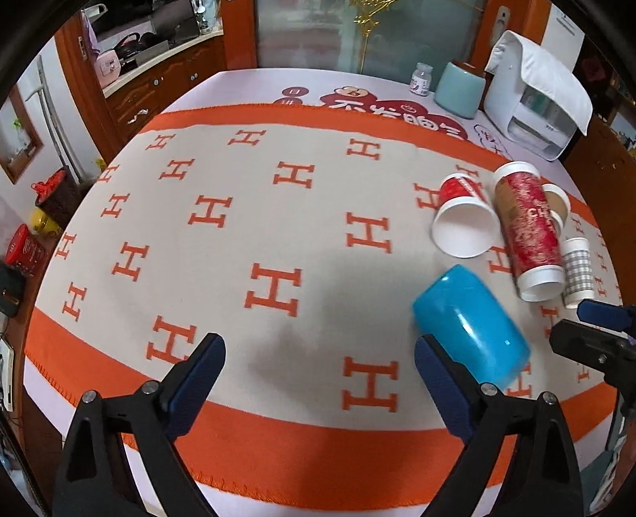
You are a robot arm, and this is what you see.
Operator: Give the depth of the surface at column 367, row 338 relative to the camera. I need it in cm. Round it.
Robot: Approx. 18 cm.
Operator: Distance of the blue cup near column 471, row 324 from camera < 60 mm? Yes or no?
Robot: No.
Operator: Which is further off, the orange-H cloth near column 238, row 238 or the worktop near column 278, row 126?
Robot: The worktop.
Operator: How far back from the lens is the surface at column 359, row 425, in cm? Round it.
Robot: Approx. 15 cm.
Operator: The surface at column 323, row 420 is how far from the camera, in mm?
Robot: Approx. 151 mm.
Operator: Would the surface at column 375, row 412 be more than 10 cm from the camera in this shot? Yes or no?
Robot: Yes.
